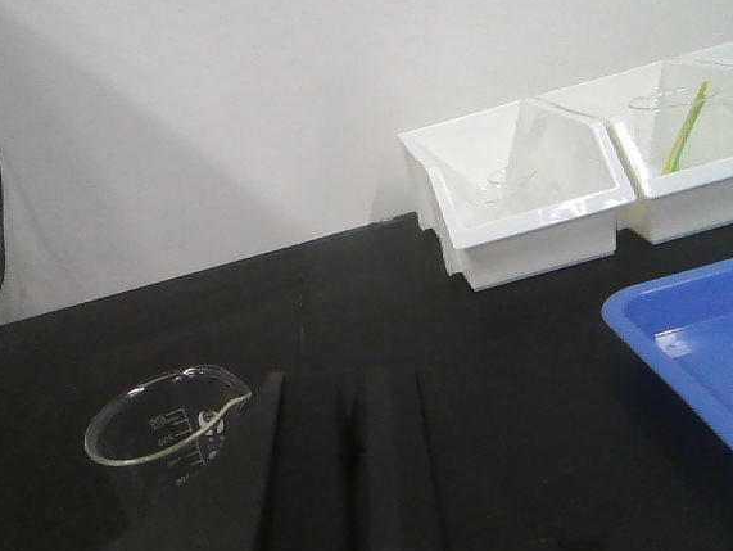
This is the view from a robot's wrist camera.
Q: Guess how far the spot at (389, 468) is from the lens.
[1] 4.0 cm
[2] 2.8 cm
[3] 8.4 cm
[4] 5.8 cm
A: 3
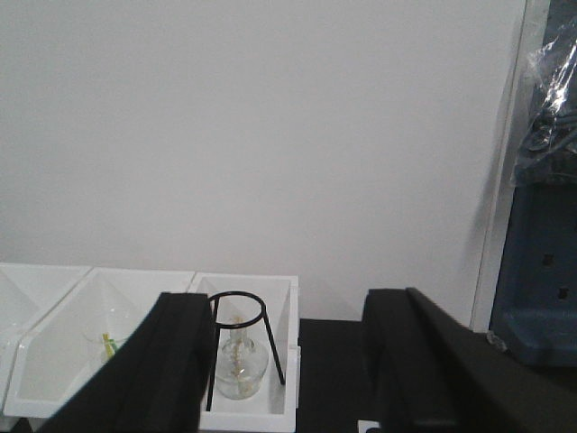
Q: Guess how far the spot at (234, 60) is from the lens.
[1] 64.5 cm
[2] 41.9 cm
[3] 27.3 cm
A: 1
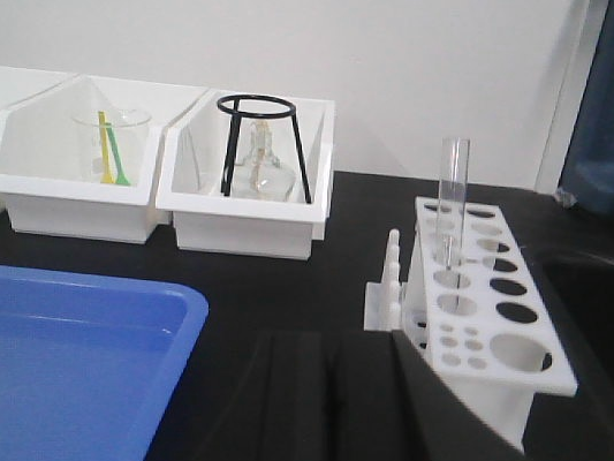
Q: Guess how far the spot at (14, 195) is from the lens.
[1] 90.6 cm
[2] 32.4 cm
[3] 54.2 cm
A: 3
